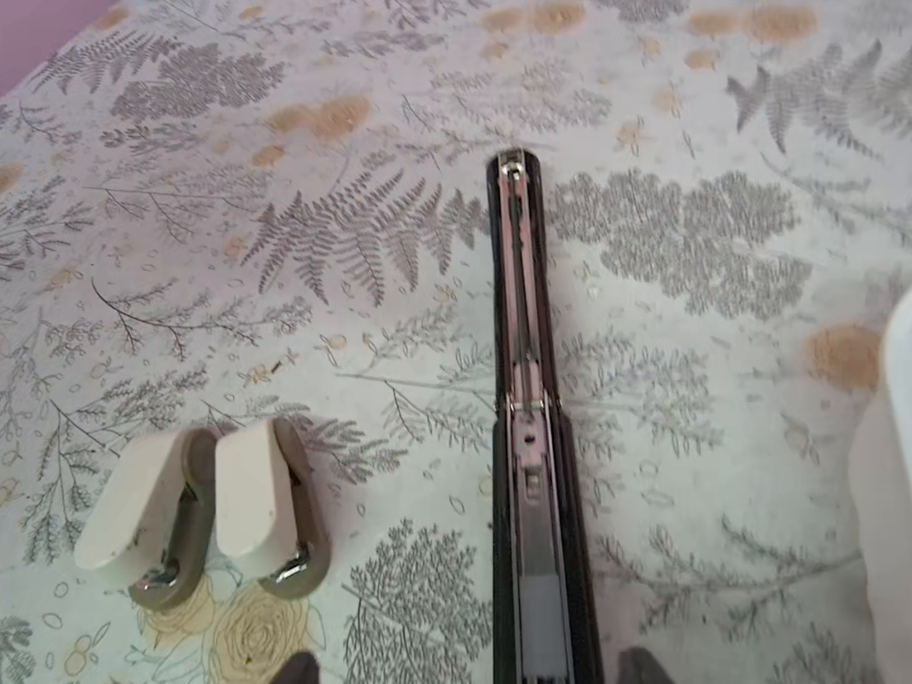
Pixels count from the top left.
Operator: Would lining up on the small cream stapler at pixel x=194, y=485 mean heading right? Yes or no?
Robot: No
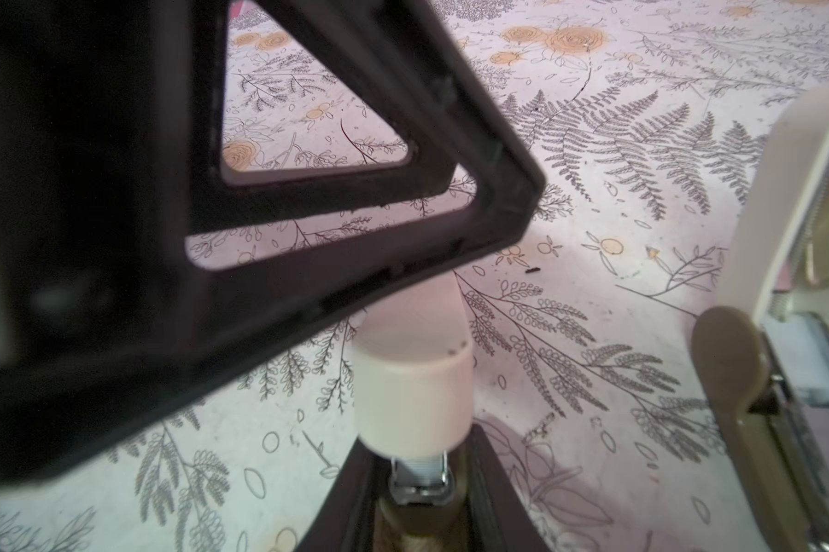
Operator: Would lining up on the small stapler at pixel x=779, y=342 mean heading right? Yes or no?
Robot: Yes
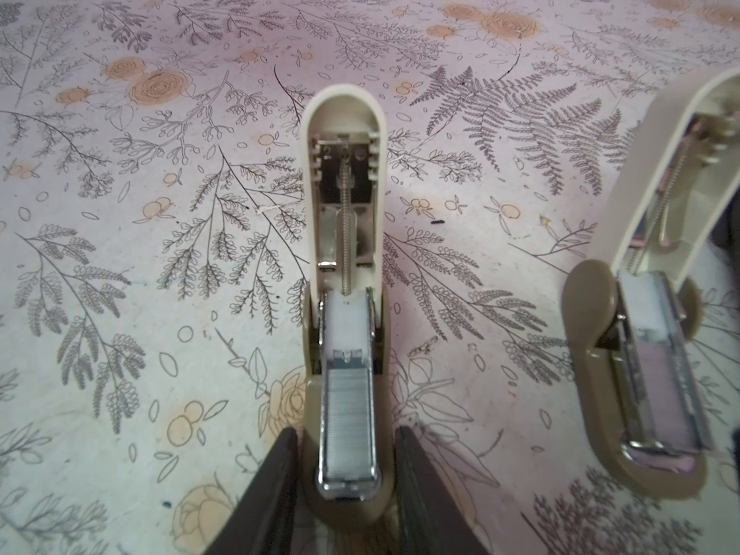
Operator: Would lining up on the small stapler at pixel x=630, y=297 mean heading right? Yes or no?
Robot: Yes
